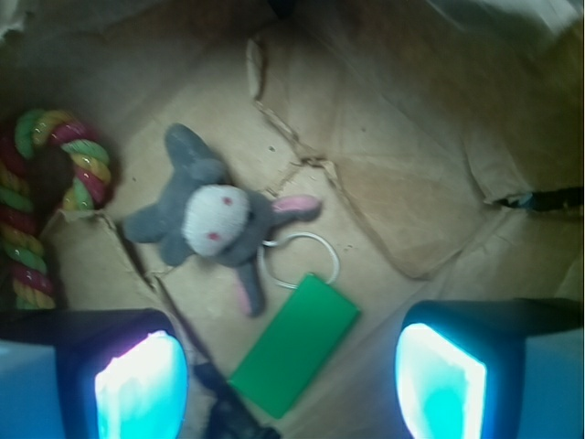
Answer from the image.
What's the 3D distance the surface at (194, 76) to the grey plush toy at (207, 217)? No need to be exact. Tell me briefly.
roughly 9 cm
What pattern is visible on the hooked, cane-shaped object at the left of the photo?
Multicoloured diagonal stripes
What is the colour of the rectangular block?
Green
From this vantage point, how far off is the green block at (294, 344)? No need to be exact. Tell me briefly.
I'd say 13 cm.
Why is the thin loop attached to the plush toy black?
The thin loop attached to the plush toy is white, not black.
